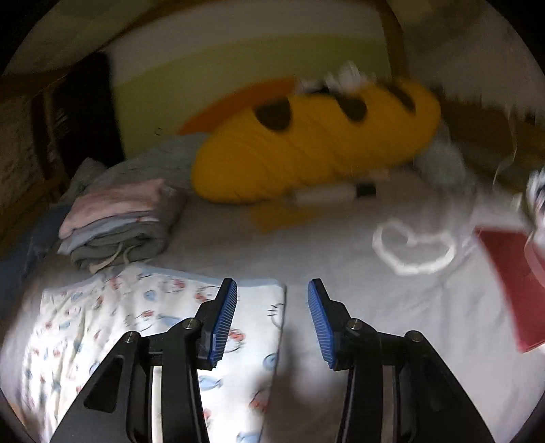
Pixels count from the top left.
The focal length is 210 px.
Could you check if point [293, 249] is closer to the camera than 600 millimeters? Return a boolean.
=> true
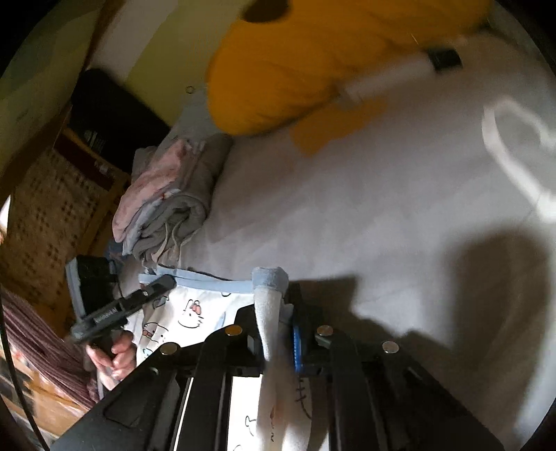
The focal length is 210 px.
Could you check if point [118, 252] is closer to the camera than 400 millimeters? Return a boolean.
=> false
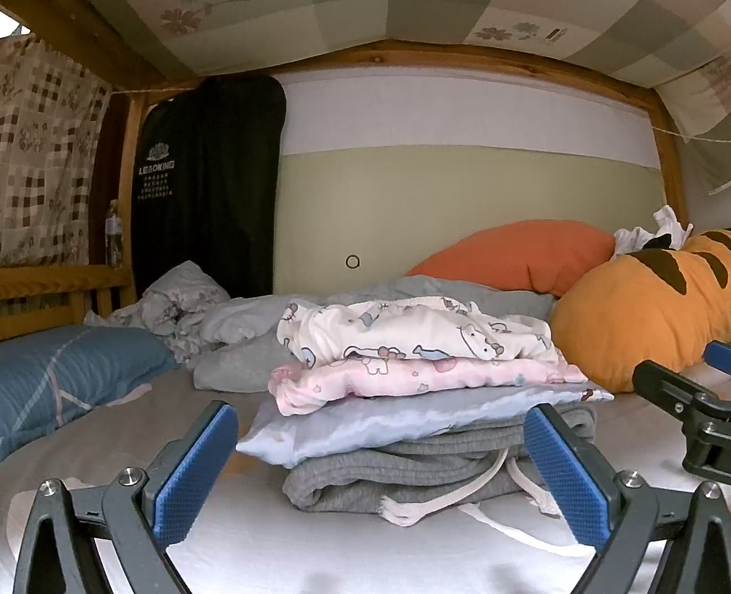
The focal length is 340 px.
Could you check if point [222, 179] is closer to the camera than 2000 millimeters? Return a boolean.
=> true
